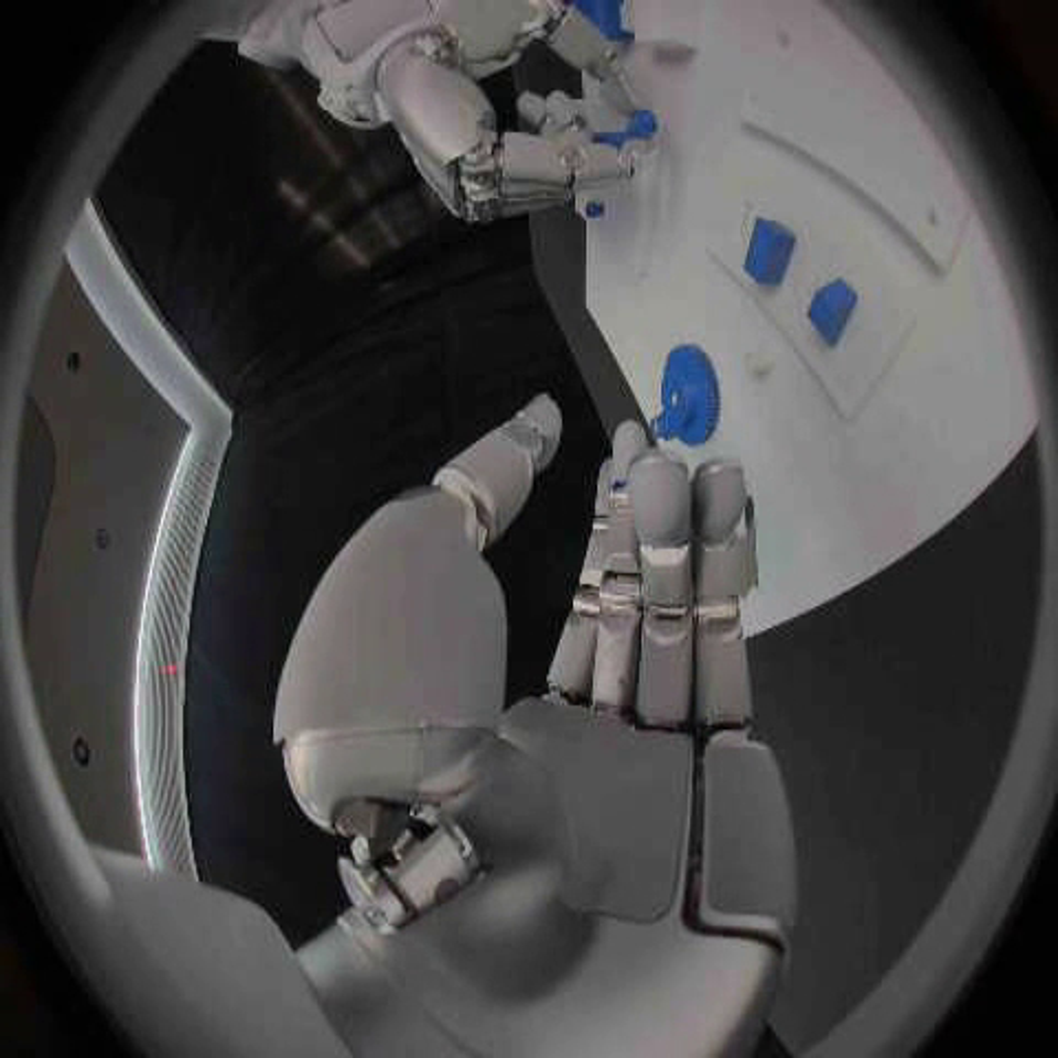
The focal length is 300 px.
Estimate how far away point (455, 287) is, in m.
1.204
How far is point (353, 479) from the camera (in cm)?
88.7
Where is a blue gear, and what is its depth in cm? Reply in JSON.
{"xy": [693, 397], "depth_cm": 18.1}
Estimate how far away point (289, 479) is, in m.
0.951
